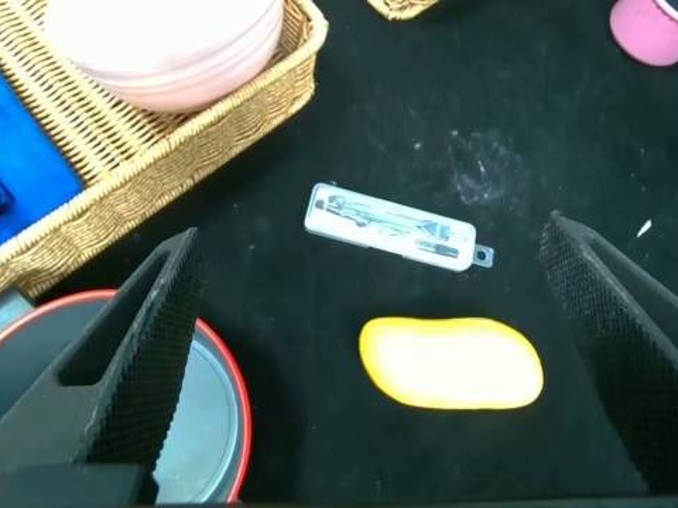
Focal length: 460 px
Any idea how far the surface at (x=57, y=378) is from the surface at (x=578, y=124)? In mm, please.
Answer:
approximately 438 millimetres
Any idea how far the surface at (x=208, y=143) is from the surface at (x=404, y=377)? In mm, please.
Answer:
approximately 194 millimetres
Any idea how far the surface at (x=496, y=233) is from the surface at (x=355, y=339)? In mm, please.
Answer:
approximately 141 millimetres
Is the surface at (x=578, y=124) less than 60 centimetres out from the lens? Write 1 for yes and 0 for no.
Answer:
1
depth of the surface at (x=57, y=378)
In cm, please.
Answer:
approximately 7.1 centimetres
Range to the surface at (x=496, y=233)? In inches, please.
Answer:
approximately 14.1 inches
